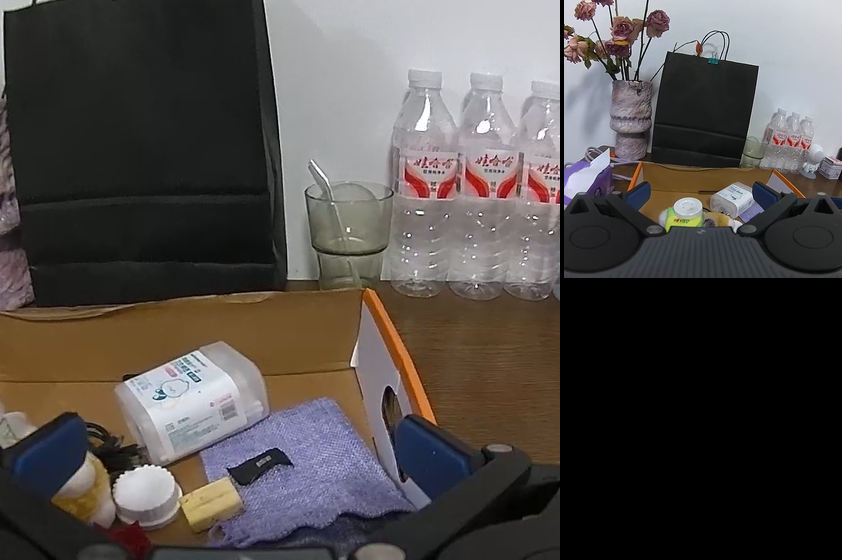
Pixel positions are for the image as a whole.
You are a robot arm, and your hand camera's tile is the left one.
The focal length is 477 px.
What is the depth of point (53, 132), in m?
0.391
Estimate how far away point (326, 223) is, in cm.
42.5
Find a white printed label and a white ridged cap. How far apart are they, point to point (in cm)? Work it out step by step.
White printed label: at (190, 399), depth ≈ 27.2 cm
White ridged cap: at (145, 493), depth ≈ 24.3 cm
Difference across the image ≈ 5.3 cm
Depth difference = 27.2 − 24.3 = 2.9 cm
Distance = √(difference across the image² + depth difference²) = √(5.3² + 2.9²) = 6.0 cm
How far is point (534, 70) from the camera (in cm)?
37.5
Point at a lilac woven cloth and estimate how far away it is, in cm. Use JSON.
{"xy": [305, 472], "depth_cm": 26.4}
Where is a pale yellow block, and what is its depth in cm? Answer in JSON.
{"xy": [210, 501], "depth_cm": 24.0}
